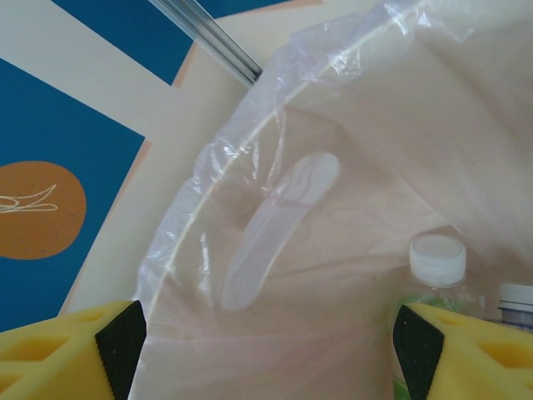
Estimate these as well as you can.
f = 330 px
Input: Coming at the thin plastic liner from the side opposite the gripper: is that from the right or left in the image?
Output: right
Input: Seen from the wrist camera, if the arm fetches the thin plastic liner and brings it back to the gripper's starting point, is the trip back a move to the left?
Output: yes
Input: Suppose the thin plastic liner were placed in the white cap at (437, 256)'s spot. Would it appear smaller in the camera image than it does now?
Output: yes
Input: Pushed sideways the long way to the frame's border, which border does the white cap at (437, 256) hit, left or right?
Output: left
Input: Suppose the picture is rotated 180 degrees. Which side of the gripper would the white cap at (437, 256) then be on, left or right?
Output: left
